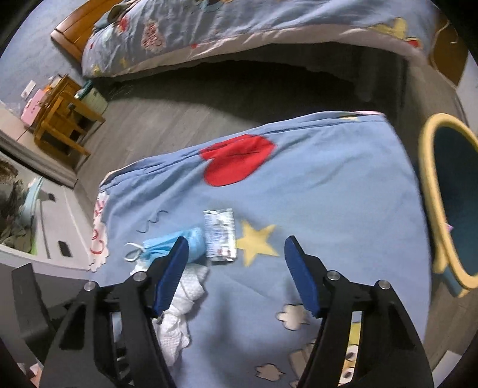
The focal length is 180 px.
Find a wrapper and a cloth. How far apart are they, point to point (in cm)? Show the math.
Wrapper: pixel (220, 235), depth ≈ 19.4 cm
Cloth: pixel (329, 185), depth ≈ 17.9 cm
Difference in the image plane ≈ 12.9 cm
Depth difference = 19.4 - 17.9 = 1.5 cm
Total distance = √(difference in the image plane² + depth difference²) = √(12.9² + 1.5²) = 13.0 cm
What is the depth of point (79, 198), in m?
0.75
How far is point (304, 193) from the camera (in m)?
0.19
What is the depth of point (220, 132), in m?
0.56
